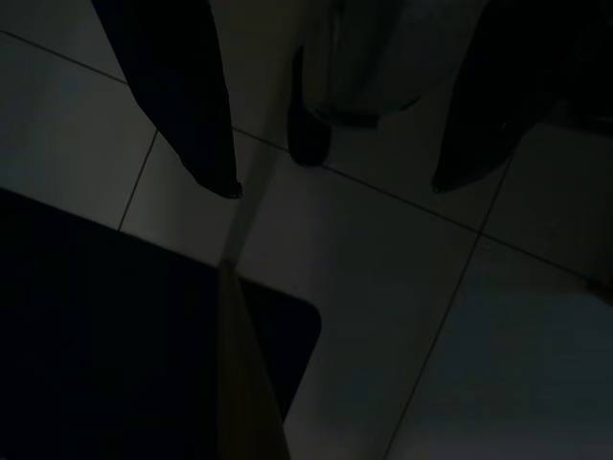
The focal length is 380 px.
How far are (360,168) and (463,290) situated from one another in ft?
0.95

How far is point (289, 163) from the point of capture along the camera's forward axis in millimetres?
629

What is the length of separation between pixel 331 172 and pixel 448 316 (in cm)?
33.7

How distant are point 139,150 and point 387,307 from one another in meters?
0.50

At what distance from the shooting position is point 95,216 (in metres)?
0.62

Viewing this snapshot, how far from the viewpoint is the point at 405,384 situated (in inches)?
27.68

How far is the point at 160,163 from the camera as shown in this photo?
0.62m

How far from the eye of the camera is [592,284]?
2.281ft

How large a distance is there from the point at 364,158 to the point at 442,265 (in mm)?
236

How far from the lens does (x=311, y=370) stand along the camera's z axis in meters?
0.68

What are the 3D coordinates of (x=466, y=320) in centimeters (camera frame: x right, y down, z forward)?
(29.3, 15.8, 69.1)

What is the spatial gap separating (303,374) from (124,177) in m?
0.46

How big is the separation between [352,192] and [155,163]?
329mm

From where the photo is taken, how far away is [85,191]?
614 millimetres

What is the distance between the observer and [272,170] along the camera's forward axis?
2.063ft

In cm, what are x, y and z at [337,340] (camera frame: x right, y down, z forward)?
(5.5, 19.0, 67.8)

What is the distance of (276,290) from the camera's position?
2.144 ft

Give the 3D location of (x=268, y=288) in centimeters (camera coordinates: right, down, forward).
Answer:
(-6.6, 9.3, 65.1)
